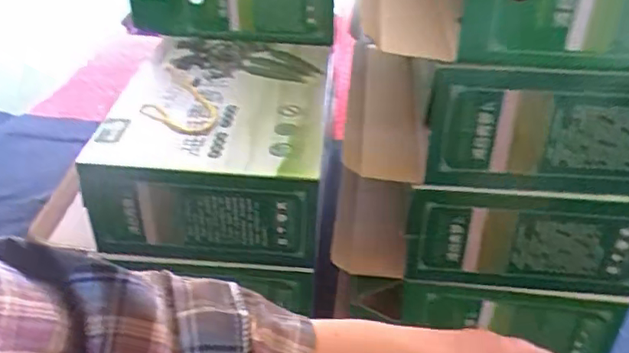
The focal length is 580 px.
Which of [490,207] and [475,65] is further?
[490,207]

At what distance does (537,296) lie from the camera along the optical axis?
0.696 m

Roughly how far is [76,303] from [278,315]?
13.6 centimetres

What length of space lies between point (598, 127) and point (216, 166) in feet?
1.295

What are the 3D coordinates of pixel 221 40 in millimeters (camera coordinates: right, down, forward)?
(-147, -215, 921)

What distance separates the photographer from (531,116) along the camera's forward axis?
1.868ft

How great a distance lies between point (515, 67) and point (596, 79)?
7.7 cm

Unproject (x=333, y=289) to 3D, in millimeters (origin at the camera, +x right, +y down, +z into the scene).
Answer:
(23, 141, 730)

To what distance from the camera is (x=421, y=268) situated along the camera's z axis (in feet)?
2.257

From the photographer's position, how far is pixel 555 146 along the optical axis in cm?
58.2

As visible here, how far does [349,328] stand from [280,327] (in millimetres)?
56

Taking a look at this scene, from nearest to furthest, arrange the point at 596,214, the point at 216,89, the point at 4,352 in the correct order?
the point at 4,352, the point at 596,214, the point at 216,89

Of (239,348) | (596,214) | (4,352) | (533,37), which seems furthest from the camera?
(596,214)

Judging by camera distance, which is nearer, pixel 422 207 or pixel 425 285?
pixel 422 207

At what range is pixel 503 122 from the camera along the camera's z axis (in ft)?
1.896

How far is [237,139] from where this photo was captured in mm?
689

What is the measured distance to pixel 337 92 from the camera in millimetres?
1410

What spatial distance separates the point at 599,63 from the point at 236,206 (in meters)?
0.397

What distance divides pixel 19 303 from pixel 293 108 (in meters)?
0.504

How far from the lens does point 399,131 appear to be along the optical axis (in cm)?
76.9

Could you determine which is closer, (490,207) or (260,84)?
(490,207)

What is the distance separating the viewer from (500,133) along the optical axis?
0.581 metres

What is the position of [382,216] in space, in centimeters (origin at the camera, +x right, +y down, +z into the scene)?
(7.7, 4.6, 66.4)
